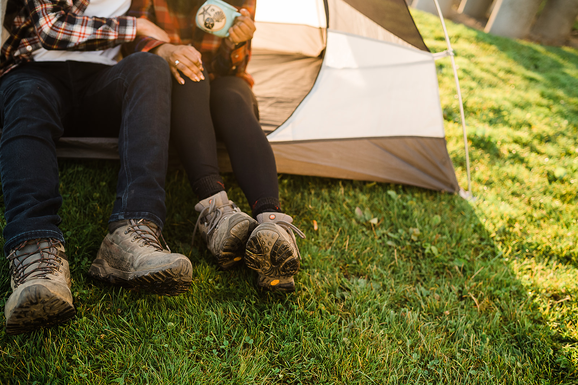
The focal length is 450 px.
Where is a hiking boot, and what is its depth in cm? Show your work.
Location: (140, 259)
Opposite edges: (101, 244), (191, 279)
Size in pixels = √((191 - 101)² + (279 - 244)²) = 97 px
Actual size ≈ 24.0 cm
Distance from the camera = focal length · actual size / size in pixels = 450 · 24.0 / 97 = 111.3 cm
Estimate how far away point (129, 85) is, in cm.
128.1
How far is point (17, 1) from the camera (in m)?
1.367
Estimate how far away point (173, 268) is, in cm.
105.9
